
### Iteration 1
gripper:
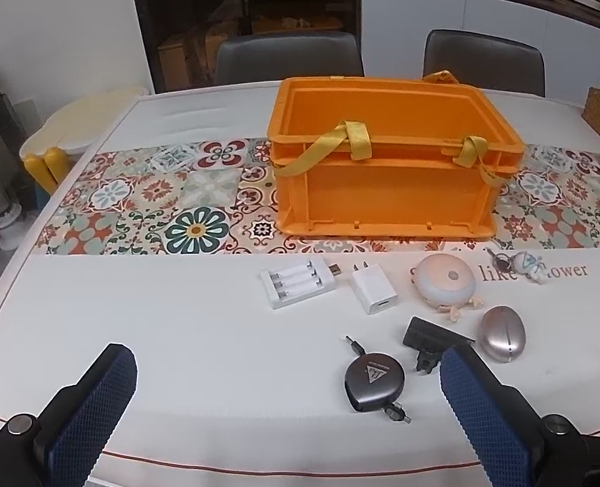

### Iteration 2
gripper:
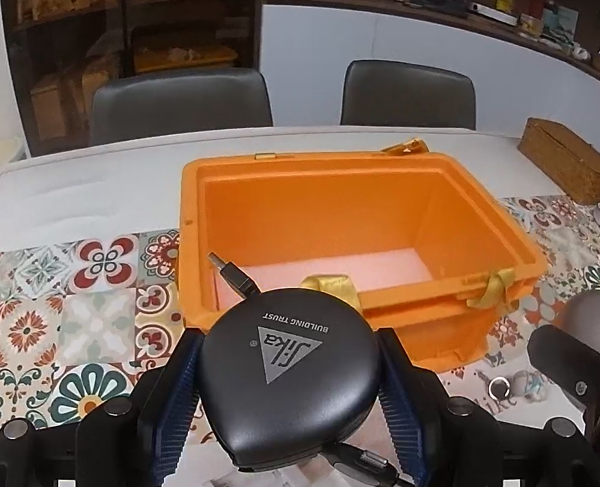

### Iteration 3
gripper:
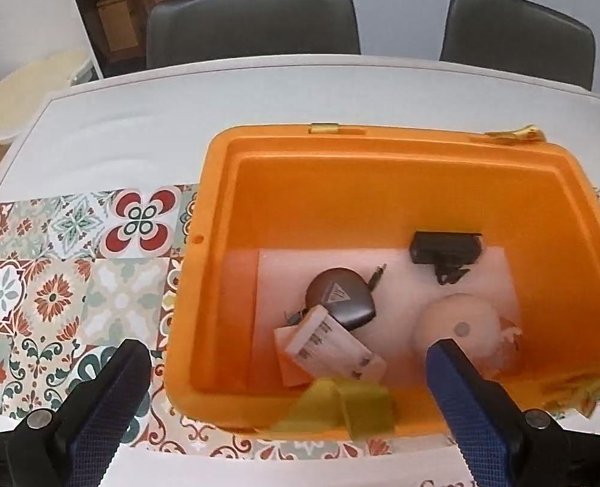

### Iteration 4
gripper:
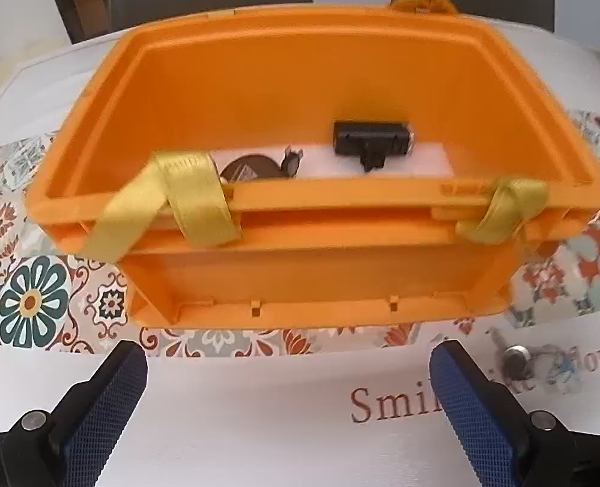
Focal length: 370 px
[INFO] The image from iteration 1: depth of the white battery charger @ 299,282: 42 cm
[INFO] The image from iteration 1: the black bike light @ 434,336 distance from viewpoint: 33 cm
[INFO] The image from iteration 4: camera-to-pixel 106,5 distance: 96 cm
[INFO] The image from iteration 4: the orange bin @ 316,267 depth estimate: 21 cm
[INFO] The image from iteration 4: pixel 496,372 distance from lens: 23 cm
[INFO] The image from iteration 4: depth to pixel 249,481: 20 cm
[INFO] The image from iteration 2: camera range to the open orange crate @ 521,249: 29 cm
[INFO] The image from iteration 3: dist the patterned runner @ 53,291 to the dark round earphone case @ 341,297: 31 cm
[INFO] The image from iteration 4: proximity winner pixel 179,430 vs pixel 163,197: pixel 163,197
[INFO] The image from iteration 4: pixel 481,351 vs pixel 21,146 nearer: pixel 481,351
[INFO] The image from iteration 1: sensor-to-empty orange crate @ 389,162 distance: 38 cm
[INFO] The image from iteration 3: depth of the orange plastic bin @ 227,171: 24 cm
